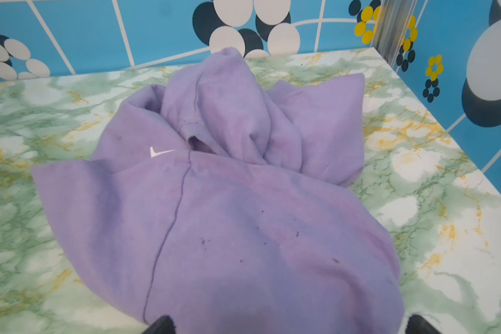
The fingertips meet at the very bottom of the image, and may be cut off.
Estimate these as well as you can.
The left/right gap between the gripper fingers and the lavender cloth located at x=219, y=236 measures 3.6 centimeters left.
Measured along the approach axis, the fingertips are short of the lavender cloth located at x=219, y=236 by 4.6 centimeters.
